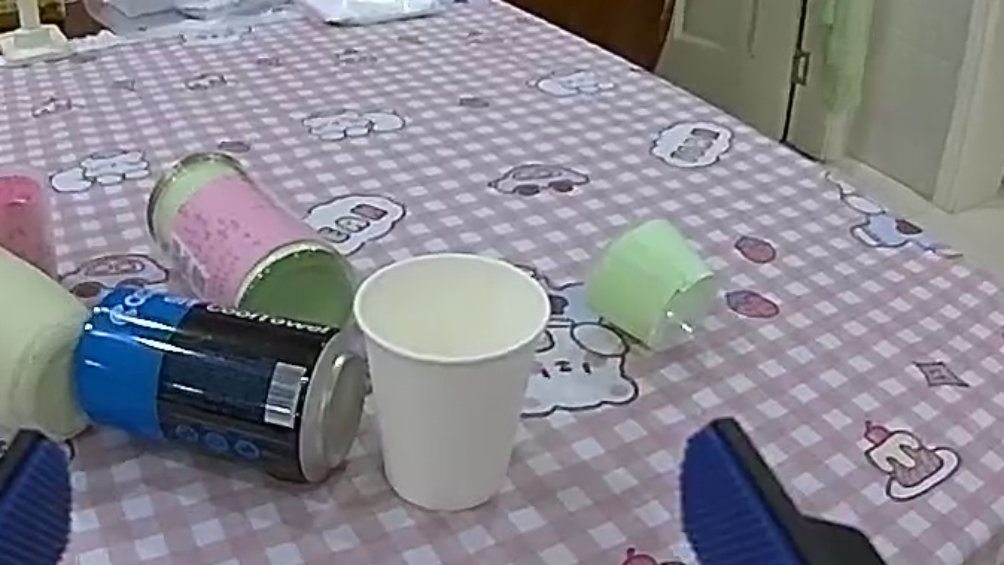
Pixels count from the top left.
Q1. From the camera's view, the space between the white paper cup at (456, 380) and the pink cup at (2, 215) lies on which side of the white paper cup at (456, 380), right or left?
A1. left

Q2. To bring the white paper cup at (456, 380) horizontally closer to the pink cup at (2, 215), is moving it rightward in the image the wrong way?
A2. yes

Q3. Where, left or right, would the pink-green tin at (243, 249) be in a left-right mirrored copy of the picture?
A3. right

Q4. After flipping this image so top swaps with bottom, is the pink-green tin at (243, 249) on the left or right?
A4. left

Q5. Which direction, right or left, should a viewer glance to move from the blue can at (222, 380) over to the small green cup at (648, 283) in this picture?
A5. right

